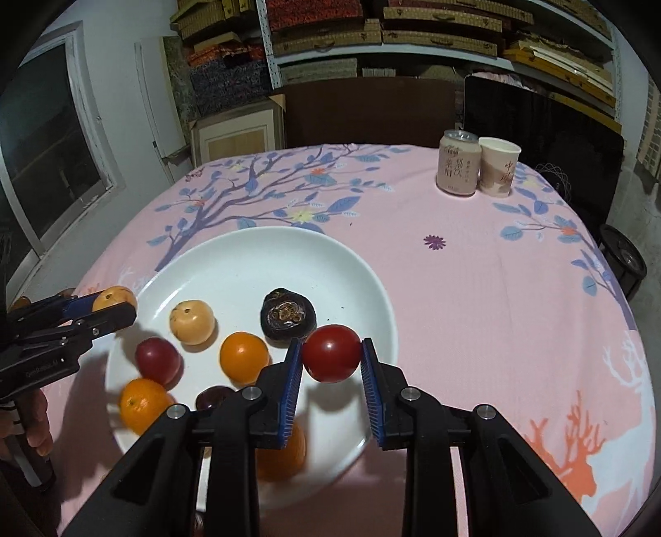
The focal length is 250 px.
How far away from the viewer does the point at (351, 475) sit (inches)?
5.0 inches

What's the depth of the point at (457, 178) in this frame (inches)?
12.4 inches

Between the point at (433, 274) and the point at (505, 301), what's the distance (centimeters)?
7.8 centimeters

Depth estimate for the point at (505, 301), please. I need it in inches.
7.8 inches

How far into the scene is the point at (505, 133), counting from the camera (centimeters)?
78.0 centimeters

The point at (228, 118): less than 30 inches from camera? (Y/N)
N

